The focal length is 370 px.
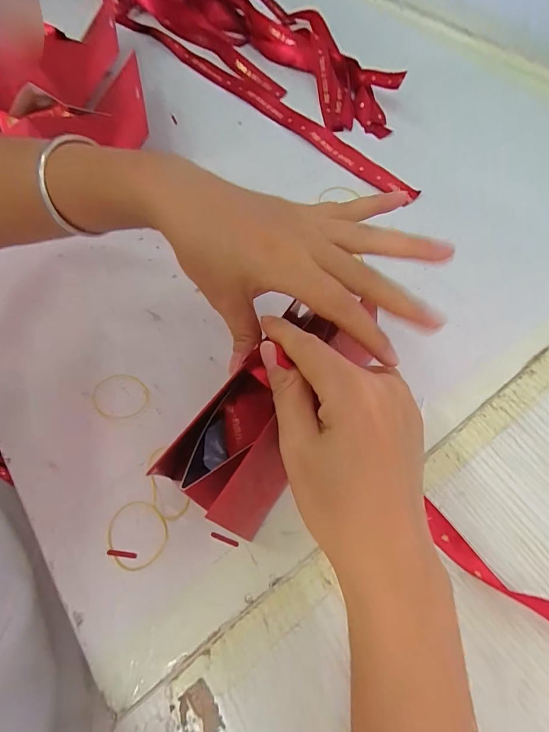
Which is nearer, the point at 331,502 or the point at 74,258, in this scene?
the point at 331,502

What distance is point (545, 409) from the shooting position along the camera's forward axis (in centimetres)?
26.7

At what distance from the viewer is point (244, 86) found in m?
0.474

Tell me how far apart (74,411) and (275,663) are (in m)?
0.217

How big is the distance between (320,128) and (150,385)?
0.350 metres

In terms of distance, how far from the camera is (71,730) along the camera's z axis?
24.3cm

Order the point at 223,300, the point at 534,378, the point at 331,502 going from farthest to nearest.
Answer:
the point at 534,378 > the point at 223,300 > the point at 331,502

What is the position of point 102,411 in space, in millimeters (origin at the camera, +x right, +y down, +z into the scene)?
(-130, 34, 281)

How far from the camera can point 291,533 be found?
0.239 metres

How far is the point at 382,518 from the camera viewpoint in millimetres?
141

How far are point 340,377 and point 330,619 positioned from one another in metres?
0.160

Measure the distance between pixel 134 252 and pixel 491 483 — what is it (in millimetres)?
355

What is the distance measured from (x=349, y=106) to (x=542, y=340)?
1.111ft

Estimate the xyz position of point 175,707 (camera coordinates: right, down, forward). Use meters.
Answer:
(-0.054, 0.187, 0.203)

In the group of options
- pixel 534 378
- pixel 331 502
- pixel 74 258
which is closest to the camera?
pixel 331 502

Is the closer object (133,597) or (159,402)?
(133,597)

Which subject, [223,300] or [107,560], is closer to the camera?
[223,300]

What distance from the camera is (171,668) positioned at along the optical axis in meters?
0.210

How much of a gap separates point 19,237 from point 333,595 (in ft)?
1.087

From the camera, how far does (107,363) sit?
0.297 metres

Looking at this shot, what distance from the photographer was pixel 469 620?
215 millimetres

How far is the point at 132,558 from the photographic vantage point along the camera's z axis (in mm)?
237

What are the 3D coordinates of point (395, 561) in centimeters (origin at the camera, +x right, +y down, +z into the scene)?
(4.5, 7.3, 13.8)
